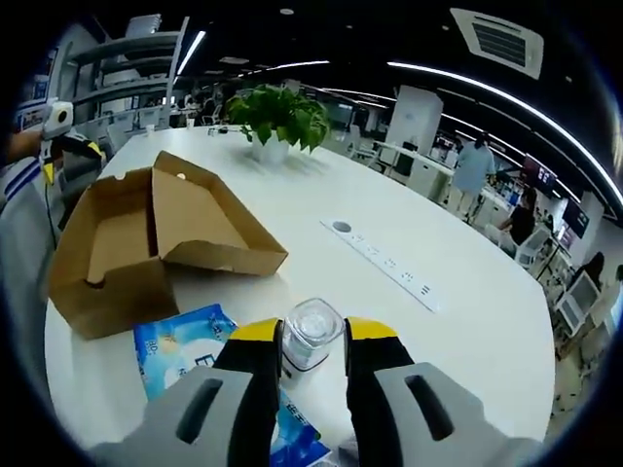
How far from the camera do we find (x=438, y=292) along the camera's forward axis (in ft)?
1.014

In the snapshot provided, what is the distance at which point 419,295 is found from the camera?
0.297 m

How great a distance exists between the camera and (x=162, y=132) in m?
1.080

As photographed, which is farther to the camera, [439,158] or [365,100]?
[365,100]

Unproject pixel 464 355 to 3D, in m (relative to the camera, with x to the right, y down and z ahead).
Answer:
(0.225, 0.187, 0.197)

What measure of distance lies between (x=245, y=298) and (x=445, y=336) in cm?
29.1

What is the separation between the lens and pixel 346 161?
39.33 inches

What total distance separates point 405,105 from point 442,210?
17.483 ft

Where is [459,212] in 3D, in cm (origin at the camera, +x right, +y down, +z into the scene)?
(185.7, -21.4, 210.8)

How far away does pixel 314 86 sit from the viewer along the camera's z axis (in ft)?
17.515

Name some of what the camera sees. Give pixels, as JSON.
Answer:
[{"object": "small clear bottle", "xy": [311, 333]}]

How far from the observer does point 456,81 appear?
2.709m

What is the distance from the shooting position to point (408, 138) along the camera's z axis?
4.631m

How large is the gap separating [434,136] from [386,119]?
58.15 inches

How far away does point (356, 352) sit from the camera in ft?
0.240

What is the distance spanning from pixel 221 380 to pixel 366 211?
0.514 meters

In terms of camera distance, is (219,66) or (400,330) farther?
(219,66)

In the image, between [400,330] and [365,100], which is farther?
[365,100]
